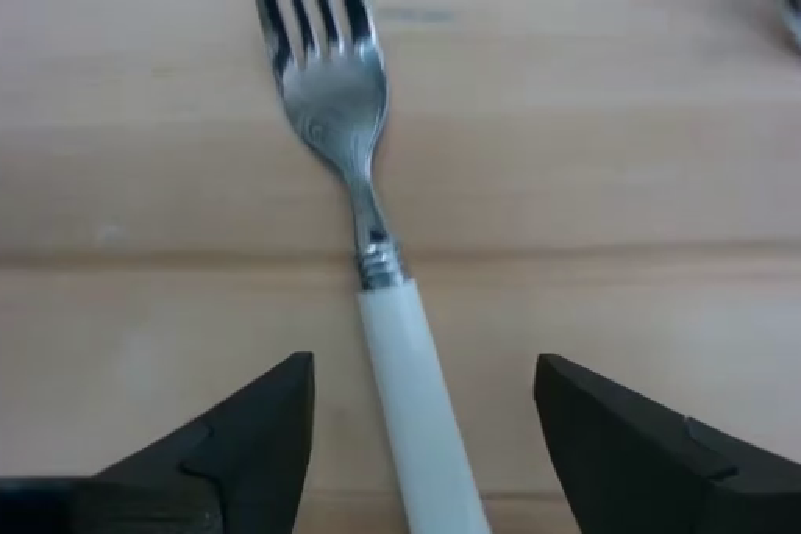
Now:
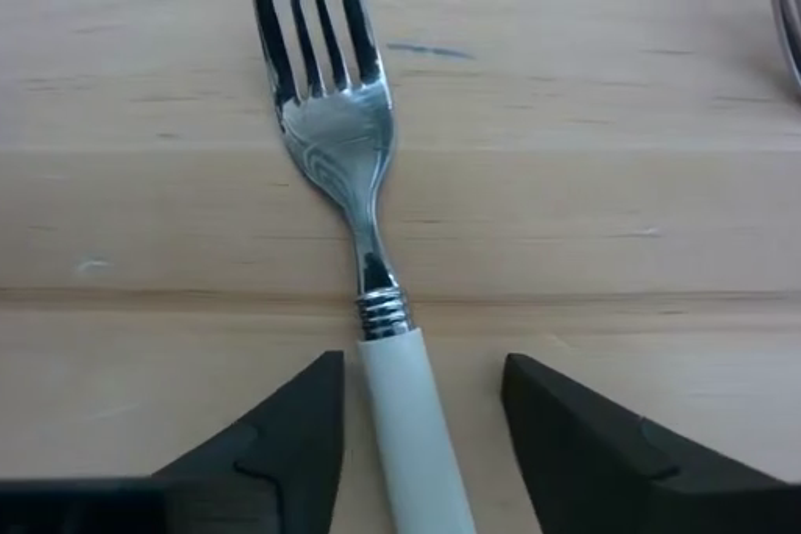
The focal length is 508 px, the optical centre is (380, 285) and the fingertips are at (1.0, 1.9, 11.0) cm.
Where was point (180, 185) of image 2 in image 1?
[193, 153]
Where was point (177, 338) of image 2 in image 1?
[195, 295]
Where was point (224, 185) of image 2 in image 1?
[232, 151]
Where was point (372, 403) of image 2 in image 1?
[370, 353]
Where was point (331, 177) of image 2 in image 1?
[329, 140]
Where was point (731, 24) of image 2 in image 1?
out of view
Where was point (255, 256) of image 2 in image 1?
[263, 218]
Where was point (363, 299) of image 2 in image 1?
[360, 253]
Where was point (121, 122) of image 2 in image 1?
[136, 98]
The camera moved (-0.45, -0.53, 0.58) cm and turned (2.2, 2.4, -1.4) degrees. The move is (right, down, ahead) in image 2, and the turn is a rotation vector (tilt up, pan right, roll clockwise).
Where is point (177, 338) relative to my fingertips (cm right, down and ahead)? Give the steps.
Match in image 1: (195, 295)
Lens distortion: small
Corrected for the turn = (195, 295) rotated by (-2.2, -2.4, 1.4) degrees = (170, 310)
Parallax in y = 310 - 338 = -28 px
Pixels from centre = 310 - 285 = 25 px
Depth = (focal length * move down - pixels from centre * move ahead) / parallax = (508 * (-0.53) - 25 * 0.58) / (-28) = (-269.24 - 14.5) / (-28) = -283.74 / (-28) = 10.1 cm
Right of the camera = (x - centre x) * depth / focal length = (177 - 380) * 10.1 / 508 = -4.0 cm
Down from the camera = (y - centre y) * depth / focal length = (338 - 285) * 10.1 / 508 = 1.1 cm
Offset = (right, down, depth) - fingertips = (-4.0, 1.1, 10.1) - (1.0, 1.9, 11.0) = (-5.0, -0.8, -0.9) cm
Between the fingers? no
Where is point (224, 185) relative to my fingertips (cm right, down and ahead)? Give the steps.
Match in image 1: (232, 151)
Lens distortion: small
Corrected for the turn = (232, 151) rotated by (-2.2, -2.4, 1.4) degrees = (213, 166)
Parallax in y = 166 - 185 = -19 px
Pixels from centre = 166 - 285 = -119 px
Depth = (focal length * move down - pixels from centre * move ahead) / parallax = (508 * (-0.53) - (-119) * 0.58) / (-19) = (-269.24 - (-69.02)) / (-19) = -200.22 / (-19) = 10.5 cm
Right of the camera = (x - centre x) * depth / focal length = (224 - 380) * 10.5 / 508 = -3.2 cm
Down from the camera = (y - centre y) * depth / focal length = (185 - 285) * 10.5 / 508 = -2.1 cm
Offset = (right, down, depth) - fingertips = (-3.2, -2.1, 10.5) - (1.0, 1.9, 11.0) = (-4.2, -4.0, -0.5) cm
Between the fingers? no
